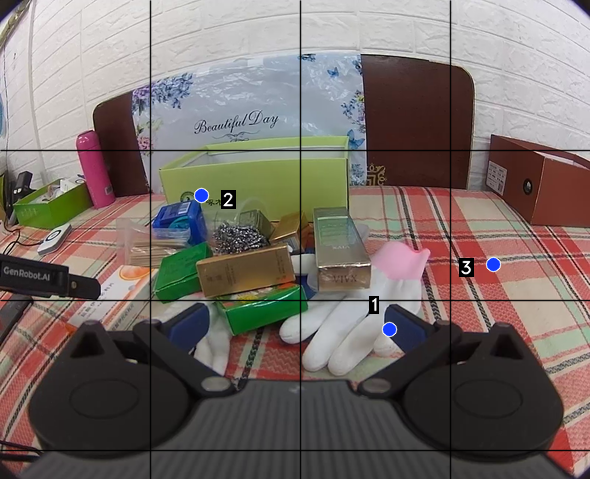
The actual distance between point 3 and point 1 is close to 23.5 centimeters.
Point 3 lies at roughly 26.1 centimeters from the camera.
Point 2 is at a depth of 37.7 centimeters.
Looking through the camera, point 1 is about 12.0 centimeters away.
